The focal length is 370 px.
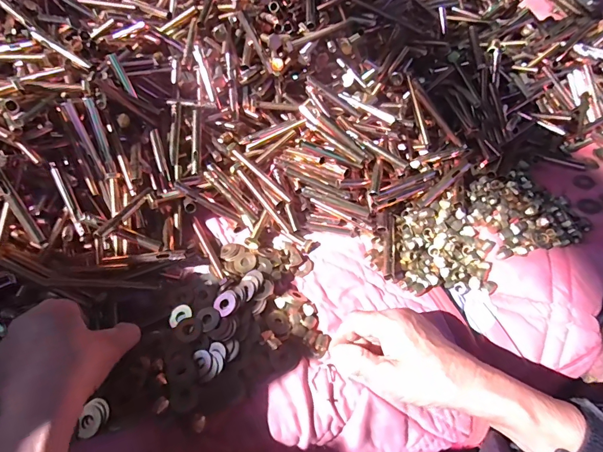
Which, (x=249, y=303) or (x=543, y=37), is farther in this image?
(x=543, y=37)

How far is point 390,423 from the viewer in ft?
1.142

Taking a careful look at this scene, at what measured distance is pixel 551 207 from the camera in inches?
18.50

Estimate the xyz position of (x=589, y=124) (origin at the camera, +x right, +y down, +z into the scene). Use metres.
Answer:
(0.448, -0.158, 0.582)

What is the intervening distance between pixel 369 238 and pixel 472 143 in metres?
0.214

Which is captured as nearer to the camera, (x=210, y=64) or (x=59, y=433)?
(x=59, y=433)

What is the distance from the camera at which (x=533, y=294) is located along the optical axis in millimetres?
406

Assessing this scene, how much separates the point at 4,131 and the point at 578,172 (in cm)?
69.4

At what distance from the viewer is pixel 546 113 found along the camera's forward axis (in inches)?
22.29

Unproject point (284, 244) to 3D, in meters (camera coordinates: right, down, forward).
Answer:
(-0.020, 0.021, 0.442)

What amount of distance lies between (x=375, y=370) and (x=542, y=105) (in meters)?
0.508

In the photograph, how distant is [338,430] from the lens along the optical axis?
0.341m

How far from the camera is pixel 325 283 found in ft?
1.341

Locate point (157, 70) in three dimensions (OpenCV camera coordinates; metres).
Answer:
(-0.181, -0.197, 0.473)

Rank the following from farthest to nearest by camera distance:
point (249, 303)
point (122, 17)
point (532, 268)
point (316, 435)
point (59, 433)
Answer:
point (122, 17) → point (532, 268) → point (249, 303) → point (316, 435) → point (59, 433)

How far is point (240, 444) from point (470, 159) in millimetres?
450

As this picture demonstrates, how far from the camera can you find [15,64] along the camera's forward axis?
17.07 inches

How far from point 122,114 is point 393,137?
1.069 feet

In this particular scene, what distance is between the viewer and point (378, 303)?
39.5 cm

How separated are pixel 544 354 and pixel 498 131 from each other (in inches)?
11.94

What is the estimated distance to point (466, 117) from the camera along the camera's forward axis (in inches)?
20.43

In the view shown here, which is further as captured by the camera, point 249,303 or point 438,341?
point 249,303

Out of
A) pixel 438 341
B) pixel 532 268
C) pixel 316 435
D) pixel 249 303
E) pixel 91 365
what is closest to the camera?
pixel 91 365
